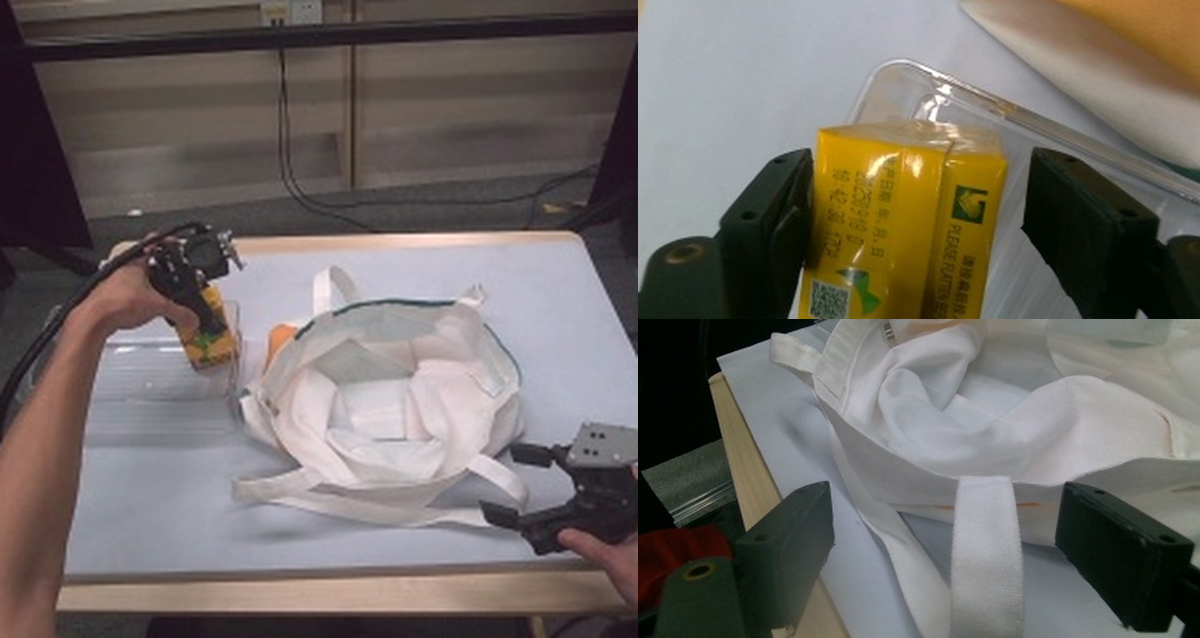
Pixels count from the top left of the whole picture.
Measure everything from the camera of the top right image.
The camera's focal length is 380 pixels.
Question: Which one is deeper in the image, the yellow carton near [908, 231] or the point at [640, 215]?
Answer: point at [640, 215]

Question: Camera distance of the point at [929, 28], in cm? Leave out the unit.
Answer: 18.9

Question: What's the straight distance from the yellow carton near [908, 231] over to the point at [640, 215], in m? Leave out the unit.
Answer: 0.224

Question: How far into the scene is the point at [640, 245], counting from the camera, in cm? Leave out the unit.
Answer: 22.2

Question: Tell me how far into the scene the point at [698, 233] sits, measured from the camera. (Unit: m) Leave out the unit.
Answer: 0.215

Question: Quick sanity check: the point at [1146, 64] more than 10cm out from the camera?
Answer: Yes.

